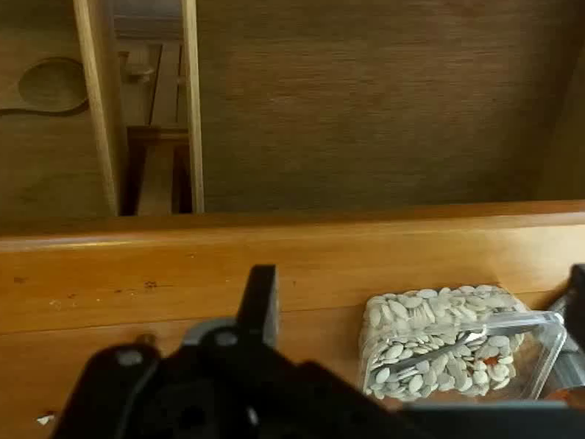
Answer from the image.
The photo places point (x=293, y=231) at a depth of 0.438 meters.
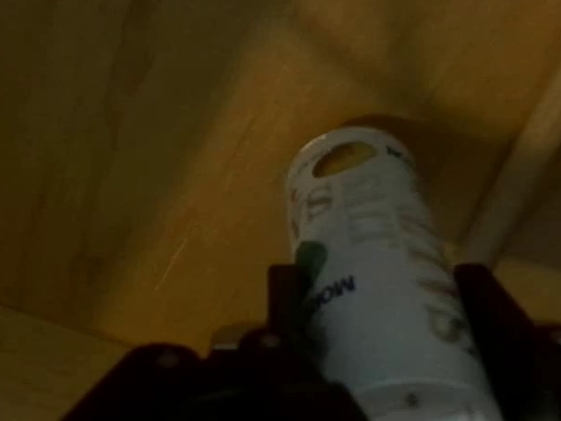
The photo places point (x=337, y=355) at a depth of 0.146 meters.
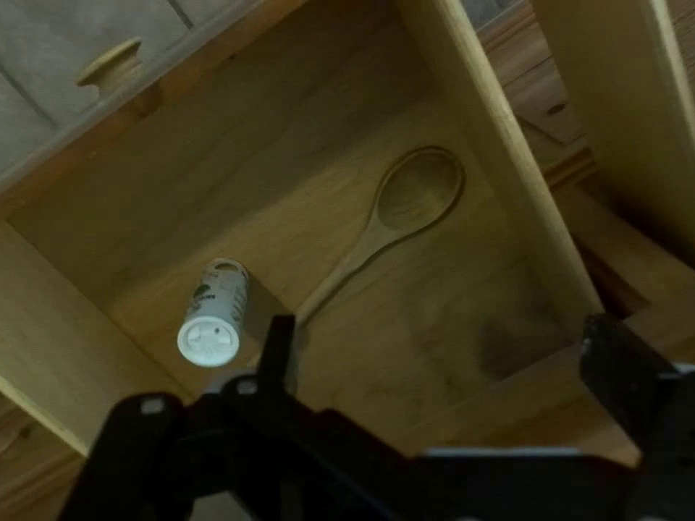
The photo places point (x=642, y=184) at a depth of 0.373 meters.
